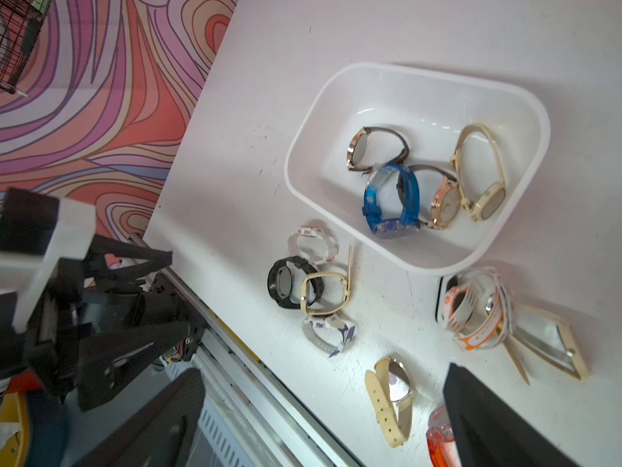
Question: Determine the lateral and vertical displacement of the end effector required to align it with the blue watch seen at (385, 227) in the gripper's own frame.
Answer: 2.2 inches right, 1.3 inches down

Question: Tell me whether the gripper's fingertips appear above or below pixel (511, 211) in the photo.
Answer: Below

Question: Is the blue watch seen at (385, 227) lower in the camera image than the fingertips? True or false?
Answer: False

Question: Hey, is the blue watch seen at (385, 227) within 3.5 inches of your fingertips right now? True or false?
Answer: False

